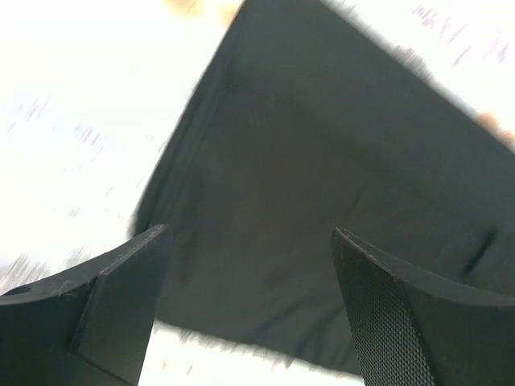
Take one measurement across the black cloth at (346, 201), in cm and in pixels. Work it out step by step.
Real size ≈ 31.4 cm
Edge pixels: (272, 349), (411, 75)
Size in the image = sqrt((411 - 272)^2 + (349 - 75)^2) = 307 px
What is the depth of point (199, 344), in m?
0.303
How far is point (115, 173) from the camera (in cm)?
25.1
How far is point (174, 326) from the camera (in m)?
0.292
